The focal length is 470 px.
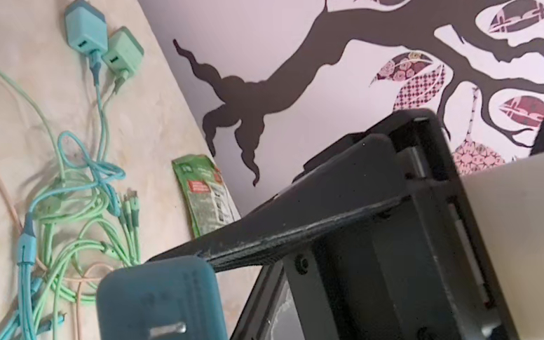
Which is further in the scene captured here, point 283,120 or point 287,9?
point 283,120

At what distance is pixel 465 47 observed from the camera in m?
0.675

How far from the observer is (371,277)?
16.9 cm

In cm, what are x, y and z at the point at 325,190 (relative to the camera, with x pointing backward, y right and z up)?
(-13.8, 1.4, -0.6)

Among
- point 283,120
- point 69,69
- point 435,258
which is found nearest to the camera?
point 435,258

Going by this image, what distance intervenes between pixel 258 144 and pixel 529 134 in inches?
14.56

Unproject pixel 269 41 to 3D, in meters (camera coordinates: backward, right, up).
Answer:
(-0.723, -0.010, 0.173)

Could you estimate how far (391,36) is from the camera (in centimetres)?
68.9

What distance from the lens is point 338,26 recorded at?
2.289 feet

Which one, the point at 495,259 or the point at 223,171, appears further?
the point at 223,171

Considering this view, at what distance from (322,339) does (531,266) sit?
74 mm

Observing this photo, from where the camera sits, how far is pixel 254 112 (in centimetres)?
76.4

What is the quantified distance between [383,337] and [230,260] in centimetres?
6.8

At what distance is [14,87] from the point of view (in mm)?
403

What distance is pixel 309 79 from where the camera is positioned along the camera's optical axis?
2.392ft

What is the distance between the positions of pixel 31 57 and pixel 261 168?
1.384 ft

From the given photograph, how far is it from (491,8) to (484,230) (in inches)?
22.75

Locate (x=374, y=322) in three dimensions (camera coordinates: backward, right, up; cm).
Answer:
(-16.9, 3.5, -5.1)

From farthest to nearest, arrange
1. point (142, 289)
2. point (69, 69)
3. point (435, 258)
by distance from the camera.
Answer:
point (69, 69)
point (435, 258)
point (142, 289)

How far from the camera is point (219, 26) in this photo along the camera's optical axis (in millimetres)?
731

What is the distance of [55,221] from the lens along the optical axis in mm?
363

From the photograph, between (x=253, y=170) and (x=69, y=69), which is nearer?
(x=69, y=69)
